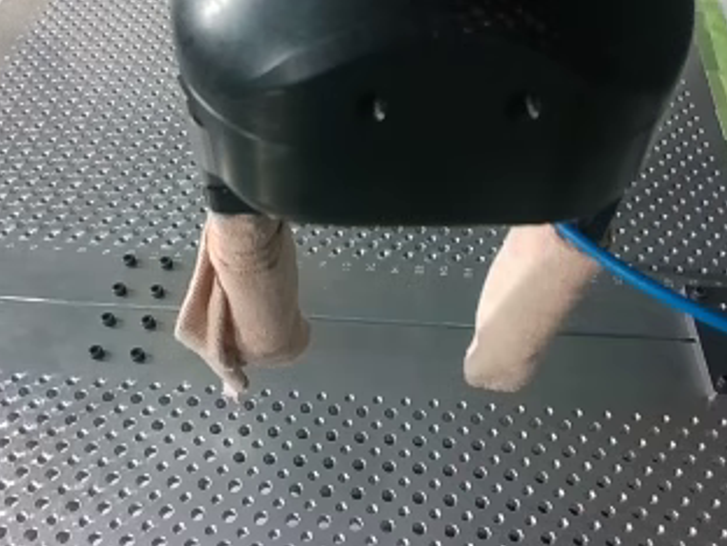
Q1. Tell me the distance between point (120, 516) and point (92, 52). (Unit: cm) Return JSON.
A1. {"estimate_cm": 52.8}

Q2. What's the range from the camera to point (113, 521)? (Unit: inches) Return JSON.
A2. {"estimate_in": 17.3}

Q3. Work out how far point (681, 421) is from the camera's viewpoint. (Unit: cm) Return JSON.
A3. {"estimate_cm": 49.4}

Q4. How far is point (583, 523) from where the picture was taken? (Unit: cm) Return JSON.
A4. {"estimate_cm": 44.6}

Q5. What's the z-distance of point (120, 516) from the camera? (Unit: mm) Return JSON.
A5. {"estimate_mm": 441}

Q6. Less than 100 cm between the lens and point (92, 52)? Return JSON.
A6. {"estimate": true}

